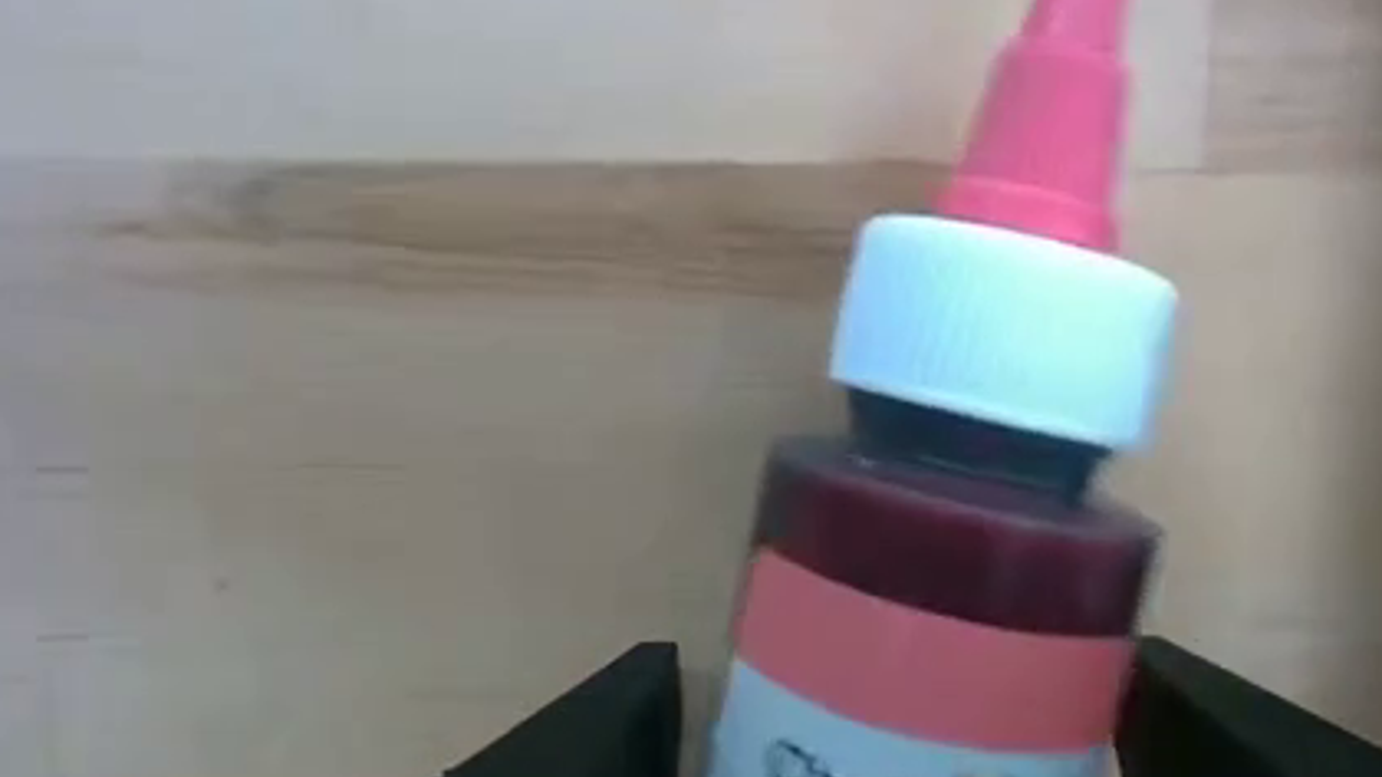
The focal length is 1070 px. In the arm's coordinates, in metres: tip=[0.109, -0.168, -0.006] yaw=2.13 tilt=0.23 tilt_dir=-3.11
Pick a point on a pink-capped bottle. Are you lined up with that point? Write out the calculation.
Pink-capped bottle: at (932, 722)
Where the gripper would land: (925, 696)
Error right in the image ≈ -0.005 m
Error up in the image ≈ 0.005 m (measured in the arm's xy plane; from this camera angle, the point appears below the landing spot)
Image right, in the arm's axes = (cos(yaw), sin(yaw)) = (cos(2.13), sin(2.13)) = (-0.531, 0.848)
Image up, in the arm's axes = (-sin(yaw), cos(yaw)) = (-0.848, -0.531)
Move = error right × image right + error up × image up = -0.005 × (-0.531, 0.848) + 0.005 × (-0.848, -0.531) = (-0.002, -0.007) m
Target = tip + move = (0.109, -0.168) + (-0.002, -0.007) = (0.107, -0.175) m
Length of the move = √((-0.002)² + (-0.007)²) = 0.007 m
Lined up (within 0.02 m)? 0.007 < 0.02, so yes
